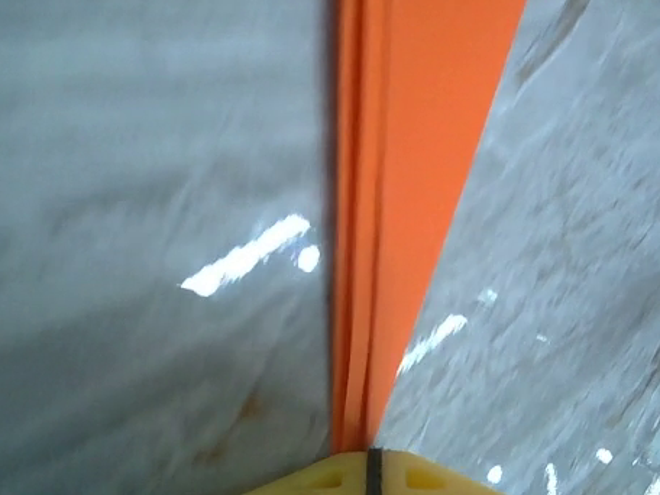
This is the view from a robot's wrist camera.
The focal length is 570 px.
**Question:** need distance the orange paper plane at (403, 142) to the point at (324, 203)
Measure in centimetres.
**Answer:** I get 1.4 centimetres.

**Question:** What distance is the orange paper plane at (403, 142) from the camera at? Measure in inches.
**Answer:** Estimated at 3.1 inches.

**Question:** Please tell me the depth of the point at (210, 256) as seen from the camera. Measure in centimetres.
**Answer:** Roughly 6.6 centimetres from the viewpoint.

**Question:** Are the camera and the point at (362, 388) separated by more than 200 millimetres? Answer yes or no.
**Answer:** no

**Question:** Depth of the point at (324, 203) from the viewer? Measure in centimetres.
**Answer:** Somewhere near 7.4 centimetres.

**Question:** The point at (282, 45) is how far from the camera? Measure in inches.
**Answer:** Its depth is about 2.6 inches.

